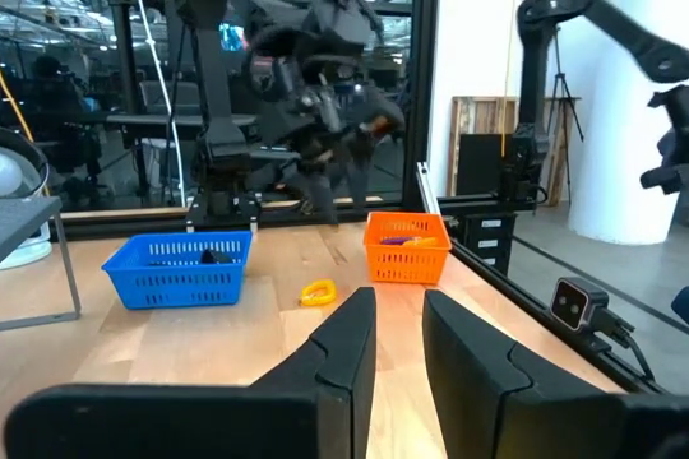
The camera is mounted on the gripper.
Query: Let's figure out how wide the blue tray at (158, 274) is. Give it in mm. Number only.
Result: 142
Query: Which sits closer to the camera, the blue tray at (158, 274) or the orange tray at (400, 263), in this frame?
Result: blue tray
